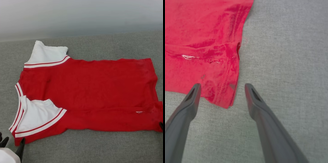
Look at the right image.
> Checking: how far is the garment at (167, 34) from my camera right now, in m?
The depth is 0.161 meters.
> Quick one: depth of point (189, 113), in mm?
Roughly 71 millimeters.
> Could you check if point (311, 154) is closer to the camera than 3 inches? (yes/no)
No
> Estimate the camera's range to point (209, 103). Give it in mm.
About 146 millimeters from the camera.
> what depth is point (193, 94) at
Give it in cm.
Around 8.4 centimeters.
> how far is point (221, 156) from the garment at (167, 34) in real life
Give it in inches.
approx 8.1 inches
